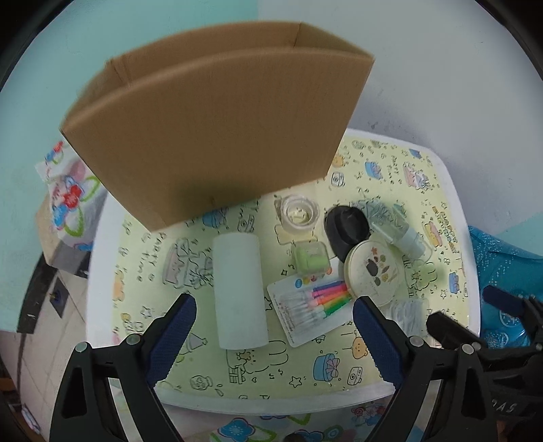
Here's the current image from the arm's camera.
**Question:** Depth reading at the green case at 310,258 in cm? Leave out the unit.
**Answer:** 19.5

**Question:** Could you estimate how far the small table at 112,218 is from the camera in cm? Leave out the unit.
**Answer:** 20.6

**Question:** Estimate the camera's range to the round illustrated tin at 373,269. (Unit: cm) Leave out the unit.
**Answer:** 19.7

**Question:** How far do you reckon the black lid at 344,226 is from the round illustrated tin at 373,269 in cm? Leave out the unit.
**Answer:** 5.5

**Question:** Checking: how far is the white roll at 239,289 from my camera right now in cm? Leave out the unit.
**Answer:** 17.4

**Question:** Who's farther from the camera here, the surface at 347,329 or the open cardboard box at 217,136?
**Answer:** surface at 347,329

**Question:** nearer the camera? the black lid at 344,226 or the surface at 389,157
**Answer:** black lid at 344,226

**Question:** i need the depth for the surface at 227,310
(Unit: cm) Leave out the unit.
**Answer:** 16.8

